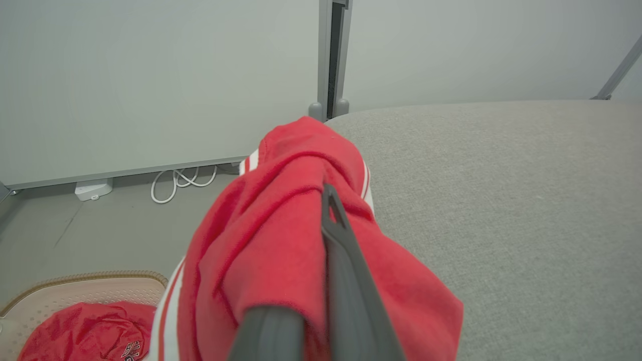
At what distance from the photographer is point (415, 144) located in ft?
1.139

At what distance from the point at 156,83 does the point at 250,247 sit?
26.01 inches

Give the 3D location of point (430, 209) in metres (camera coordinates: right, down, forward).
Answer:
(0.120, 0.033, 0.262)

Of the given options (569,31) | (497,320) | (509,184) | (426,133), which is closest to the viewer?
(497,320)

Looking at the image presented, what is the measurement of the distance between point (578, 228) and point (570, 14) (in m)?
0.801

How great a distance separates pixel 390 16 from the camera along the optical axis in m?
0.578

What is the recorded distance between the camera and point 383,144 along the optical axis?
35.4 centimetres

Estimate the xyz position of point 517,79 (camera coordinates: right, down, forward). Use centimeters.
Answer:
(65.0, -32.6, 76.9)

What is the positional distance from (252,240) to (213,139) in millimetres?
697

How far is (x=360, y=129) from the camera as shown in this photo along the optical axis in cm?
39.3

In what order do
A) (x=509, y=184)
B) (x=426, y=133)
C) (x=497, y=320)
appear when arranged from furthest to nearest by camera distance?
1. (x=426, y=133)
2. (x=509, y=184)
3. (x=497, y=320)

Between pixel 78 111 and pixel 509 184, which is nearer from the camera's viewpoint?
pixel 509 184

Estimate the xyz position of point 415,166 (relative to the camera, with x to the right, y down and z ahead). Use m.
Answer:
(0.124, -0.016, 0.313)

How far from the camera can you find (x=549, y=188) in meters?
0.276

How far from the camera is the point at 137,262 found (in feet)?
1.919

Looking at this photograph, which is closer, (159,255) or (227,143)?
(159,255)

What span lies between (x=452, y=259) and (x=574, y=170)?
237 mm

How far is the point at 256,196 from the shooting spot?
0.319ft

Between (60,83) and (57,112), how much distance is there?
0.269ft

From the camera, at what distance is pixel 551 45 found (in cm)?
70.0

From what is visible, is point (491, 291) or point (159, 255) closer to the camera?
point (491, 291)

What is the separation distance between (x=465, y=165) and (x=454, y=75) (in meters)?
0.549

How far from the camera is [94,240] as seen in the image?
0.626 metres
